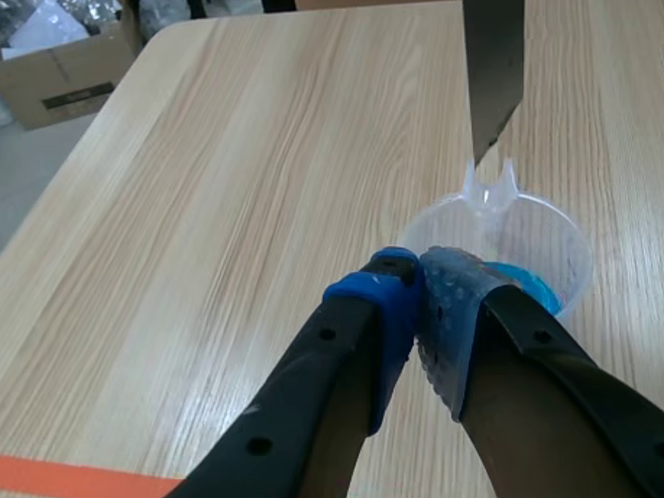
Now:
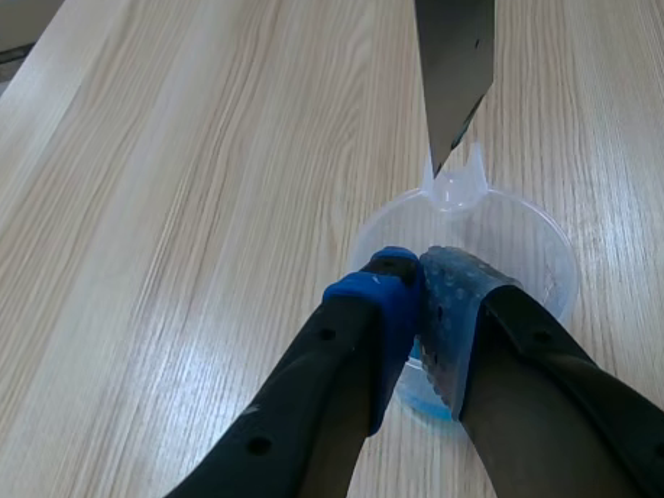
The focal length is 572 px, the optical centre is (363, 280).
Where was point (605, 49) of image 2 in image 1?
[628, 88]
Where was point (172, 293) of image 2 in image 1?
[239, 287]
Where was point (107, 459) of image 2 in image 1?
[180, 422]
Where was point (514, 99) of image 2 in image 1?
[544, 129]
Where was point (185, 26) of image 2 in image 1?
[253, 65]
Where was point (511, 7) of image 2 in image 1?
[544, 51]
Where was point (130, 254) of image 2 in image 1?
[202, 254]
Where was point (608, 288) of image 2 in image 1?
[626, 291]
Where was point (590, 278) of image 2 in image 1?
[610, 282]
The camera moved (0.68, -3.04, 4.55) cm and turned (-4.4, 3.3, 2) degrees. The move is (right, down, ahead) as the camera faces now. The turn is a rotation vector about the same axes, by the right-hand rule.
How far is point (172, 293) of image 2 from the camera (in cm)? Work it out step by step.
Match in image 1: (239, 287)
Lens distortion: small
Corrected for the turn = (239, 287) rotated by (4.4, -3.3, -2) degrees = (203, 248)
Disparity in y = 248 − 293 = -45 px
Pixels from centre = 248 − 280 = -32 px
Depth = (focal length × move down − pixels from centre × move ahead) ÷ disparity = (572 × (-3.04) − (-32) × 4.55) ÷ (-45) = (-1738.88 − (-145.6)) ÷ (-45) = -1593.28 ÷ (-45) = 35.4 cm
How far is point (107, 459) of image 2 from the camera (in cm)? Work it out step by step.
Match in image 1: (180, 422)
Lens distortion: small
Corrected for the turn = (180, 422) rotated by (4.4, -3.3, -2) degrees = (151, 385)
Disparity in y = 385 − 459 = -74 px
Pixels from centre = 385 − 280 = 105 px
Depth = (focal length × move down − pixels from centre × move ahead) ÷ disparity = (572 × (-3.04) − 105 × 4.55) ÷ (-74) = (-1738.88 − 477.75) ÷ (-74) = -2216.63 ÷ (-74) = 30.0 cm
